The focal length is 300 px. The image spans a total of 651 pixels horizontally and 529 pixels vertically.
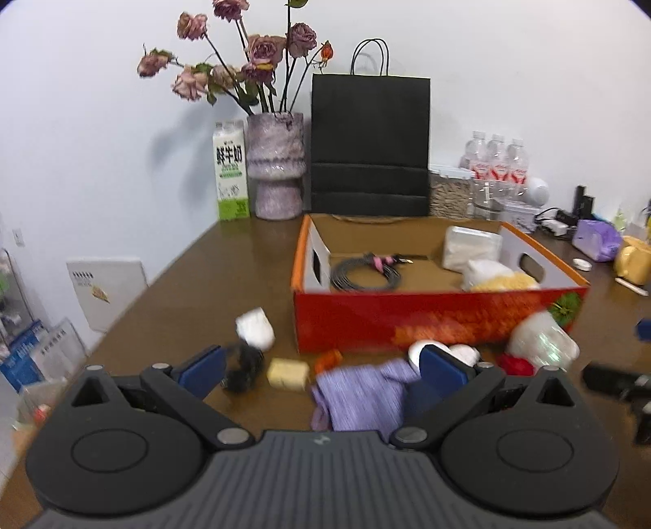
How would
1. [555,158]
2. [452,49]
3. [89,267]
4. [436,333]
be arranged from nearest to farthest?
[436,333]
[452,49]
[555,158]
[89,267]

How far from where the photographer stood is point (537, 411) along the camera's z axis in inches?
2.25

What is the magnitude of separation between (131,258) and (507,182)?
1160 millimetres

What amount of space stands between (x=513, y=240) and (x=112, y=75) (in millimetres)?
1107

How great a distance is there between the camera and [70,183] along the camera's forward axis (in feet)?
2.499

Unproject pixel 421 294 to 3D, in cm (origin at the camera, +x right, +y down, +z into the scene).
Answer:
(8.2, 1.9, 24.5)

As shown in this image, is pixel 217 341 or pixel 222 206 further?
pixel 222 206

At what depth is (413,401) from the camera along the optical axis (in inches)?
7.71

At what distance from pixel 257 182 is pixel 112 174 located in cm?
52.7

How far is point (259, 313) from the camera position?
30.7cm

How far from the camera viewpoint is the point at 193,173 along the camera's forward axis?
751 millimetres

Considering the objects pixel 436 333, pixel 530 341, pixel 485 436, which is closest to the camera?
pixel 485 436

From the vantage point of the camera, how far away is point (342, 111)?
575mm

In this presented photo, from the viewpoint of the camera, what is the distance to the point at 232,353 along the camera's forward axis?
284 millimetres

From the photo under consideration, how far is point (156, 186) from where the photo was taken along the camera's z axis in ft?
2.522

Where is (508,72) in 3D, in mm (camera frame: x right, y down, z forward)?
(494, -533, 567)

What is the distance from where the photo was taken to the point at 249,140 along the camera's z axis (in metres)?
0.614

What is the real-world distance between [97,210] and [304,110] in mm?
757

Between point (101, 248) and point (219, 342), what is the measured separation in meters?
0.898

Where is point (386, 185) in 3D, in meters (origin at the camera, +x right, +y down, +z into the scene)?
(0.137, -0.188, 0.632)

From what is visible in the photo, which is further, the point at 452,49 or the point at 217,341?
the point at 452,49

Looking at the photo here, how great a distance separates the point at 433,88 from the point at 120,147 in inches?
35.44
